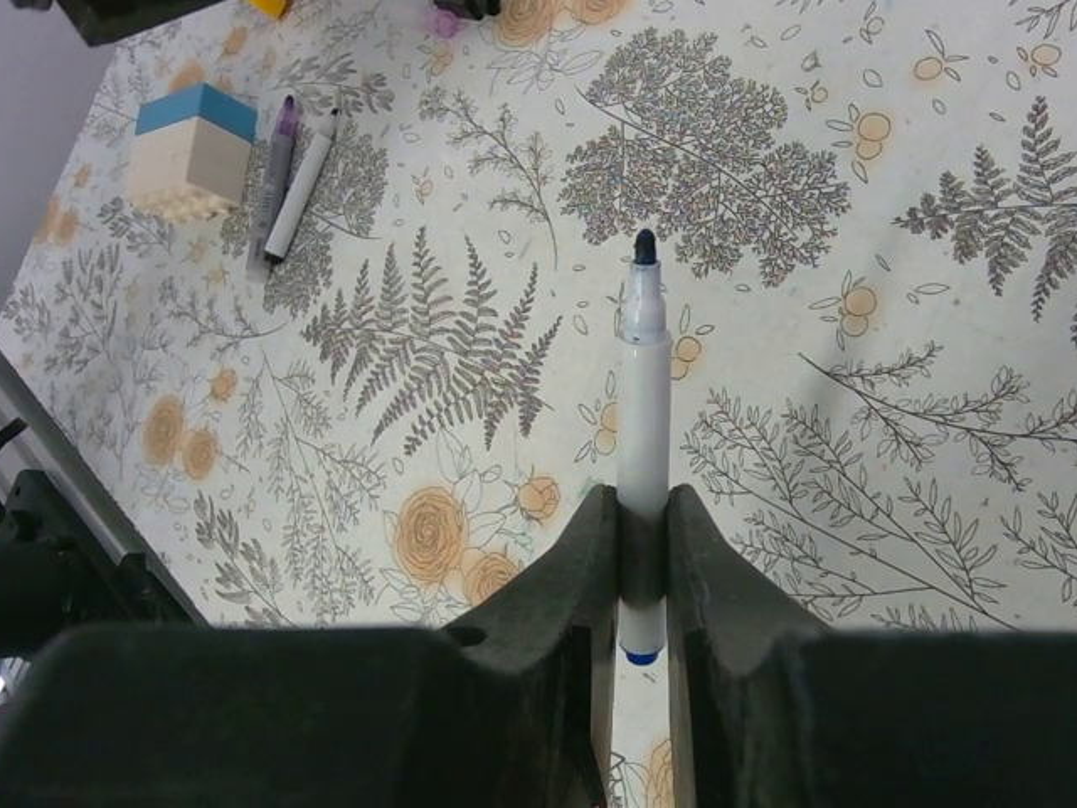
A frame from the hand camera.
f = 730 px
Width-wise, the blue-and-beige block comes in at 7 cm.
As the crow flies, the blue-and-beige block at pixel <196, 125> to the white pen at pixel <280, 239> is 8 cm.
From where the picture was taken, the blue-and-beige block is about 38 cm away.
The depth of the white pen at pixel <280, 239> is 37 cm.
